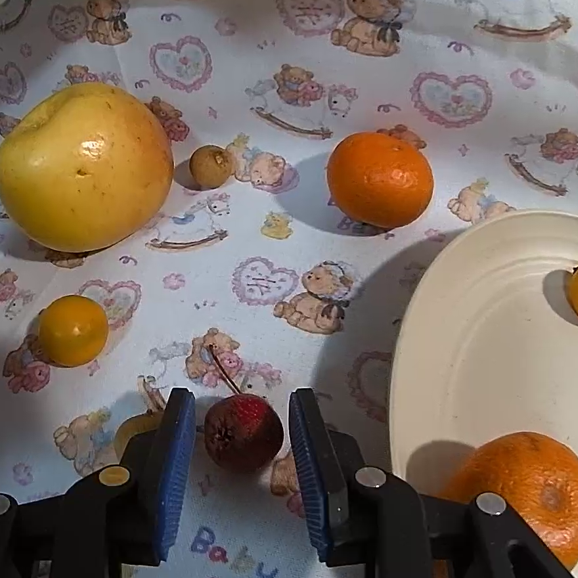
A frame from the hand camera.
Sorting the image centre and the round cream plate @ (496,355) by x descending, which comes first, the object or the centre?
the object

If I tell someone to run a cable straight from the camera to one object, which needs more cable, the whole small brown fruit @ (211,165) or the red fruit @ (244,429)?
the whole small brown fruit

